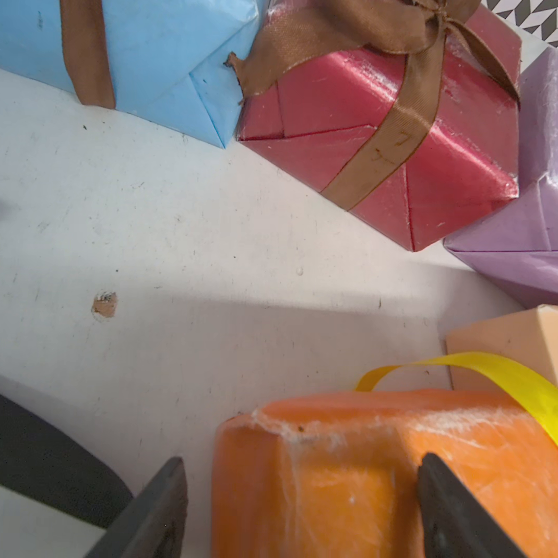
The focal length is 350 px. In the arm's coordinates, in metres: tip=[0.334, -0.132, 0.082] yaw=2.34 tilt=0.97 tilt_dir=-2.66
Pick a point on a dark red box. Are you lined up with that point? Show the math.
Dark red box: pixel (307, 123)
Where the gripper would land if it went straight down: (275, 457)
Gap right in the picture ≈ 0.025 m
Gap up in the picture ≈ 0.136 m
Picture right, in the arm's axes = (cos(yaw), sin(yaw)) = (cos(2.34), sin(2.34)) = (-0.696, 0.718)
Picture up, in the arm's axes = (-sin(yaw), cos(yaw)) = (-0.718, -0.696)
Move = gap right × picture right + gap up × picture up = 0.025 × (-0.696, 0.718) + 0.136 × (-0.718, -0.696) = (-0.115, -0.077) m
New position = tip + move = (0.334, -0.132) + (-0.115, -0.077) = (0.219, -0.209) m
Length of the move = √((-0.115)² + (-0.077)²) = 0.138 m
Lined up (within 0.02 m)? 0.138 ≥ 0.02, so no
